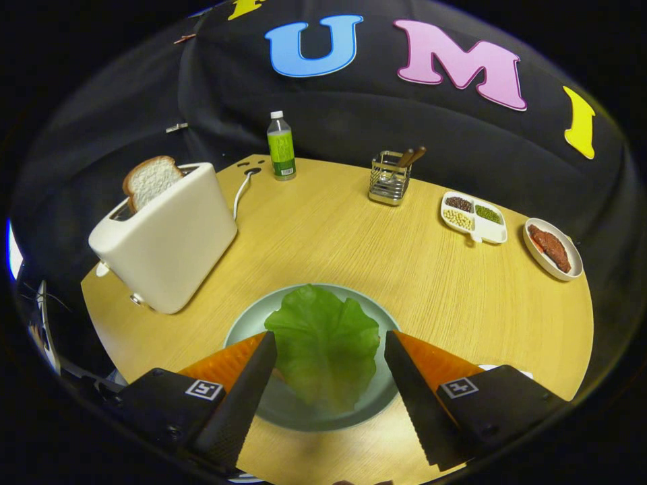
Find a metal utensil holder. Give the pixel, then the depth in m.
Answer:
[389,177], 0.418 m

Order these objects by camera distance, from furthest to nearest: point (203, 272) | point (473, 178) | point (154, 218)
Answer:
point (473, 178), point (203, 272), point (154, 218)

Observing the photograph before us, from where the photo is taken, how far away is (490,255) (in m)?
0.322

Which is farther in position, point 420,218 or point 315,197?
point 315,197

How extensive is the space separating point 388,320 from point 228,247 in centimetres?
29.6

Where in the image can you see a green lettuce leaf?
(323, 340)

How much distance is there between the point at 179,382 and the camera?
6.1cm

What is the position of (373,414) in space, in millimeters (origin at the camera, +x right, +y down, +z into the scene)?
(45, 188, 143)

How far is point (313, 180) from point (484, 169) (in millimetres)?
472

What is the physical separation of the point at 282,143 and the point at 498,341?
0.622 m

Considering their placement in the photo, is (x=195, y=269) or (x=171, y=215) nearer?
(x=171, y=215)

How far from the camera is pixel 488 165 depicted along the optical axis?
43.6cm

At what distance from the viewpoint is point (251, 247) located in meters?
0.368

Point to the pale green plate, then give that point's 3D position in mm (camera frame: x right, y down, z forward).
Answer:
(302, 411), at (-25, 198, 160)

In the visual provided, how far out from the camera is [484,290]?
0.270m

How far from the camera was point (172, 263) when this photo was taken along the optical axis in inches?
9.17

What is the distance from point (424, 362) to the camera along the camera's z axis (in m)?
0.093

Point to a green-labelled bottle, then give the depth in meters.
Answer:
(281, 145), 0.493 meters

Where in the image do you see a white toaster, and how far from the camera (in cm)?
[166, 239], 22.0 cm

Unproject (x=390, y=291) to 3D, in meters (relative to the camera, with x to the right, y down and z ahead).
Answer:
(0.093, 0.078, 0.291)

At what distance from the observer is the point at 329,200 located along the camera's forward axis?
1.560 ft

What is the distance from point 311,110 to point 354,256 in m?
0.541
